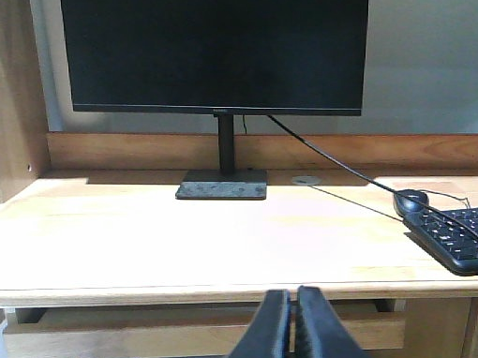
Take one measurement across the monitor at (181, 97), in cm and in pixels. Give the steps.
True size ≈ 53.5 cm
Endpoints: (70, 97), (362, 97)
Apparent size = 362 − 70 = 292 px
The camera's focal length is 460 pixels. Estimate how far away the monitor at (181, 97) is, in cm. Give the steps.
Depth = focal length × true size / apparent size = 460 × 53.5 / 292 = 84.3 cm
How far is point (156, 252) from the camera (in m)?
0.67
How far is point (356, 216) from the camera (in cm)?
83.7
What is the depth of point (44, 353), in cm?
60.7
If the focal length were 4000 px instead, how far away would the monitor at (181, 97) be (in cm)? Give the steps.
Depth = focal length × true size / apparent size = 4000 × 53.5 / 292 = 732.9 cm
